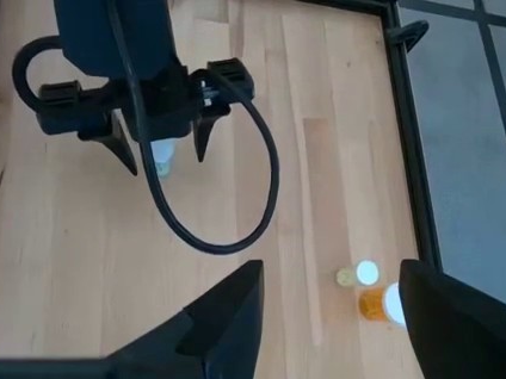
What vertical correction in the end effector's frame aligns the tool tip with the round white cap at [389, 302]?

Down 7.1 in

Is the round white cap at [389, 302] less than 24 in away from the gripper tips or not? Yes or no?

Yes

